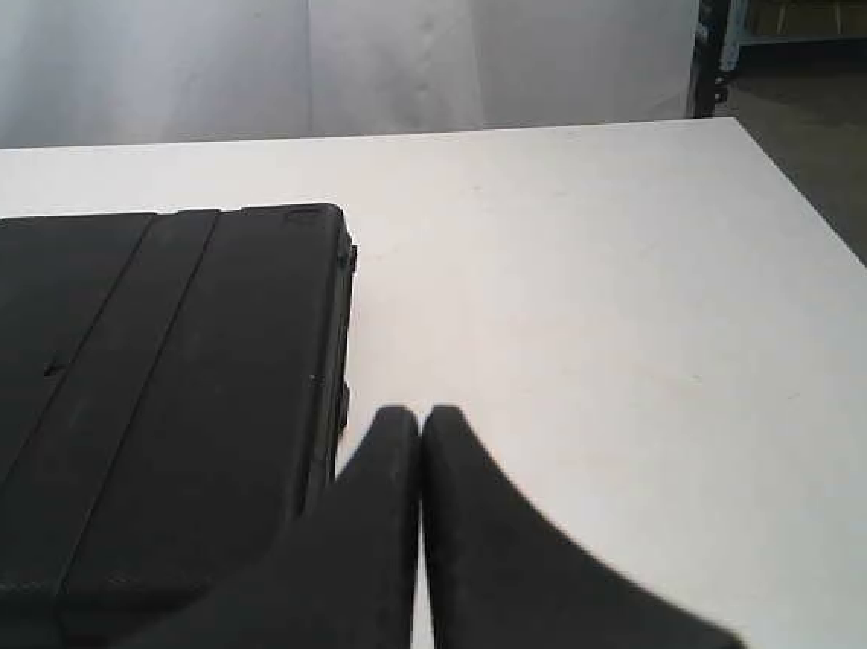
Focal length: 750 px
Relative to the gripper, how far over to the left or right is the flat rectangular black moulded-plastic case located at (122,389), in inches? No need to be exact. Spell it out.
Five inches to the left

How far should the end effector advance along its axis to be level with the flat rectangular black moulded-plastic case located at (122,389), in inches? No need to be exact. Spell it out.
Seven inches

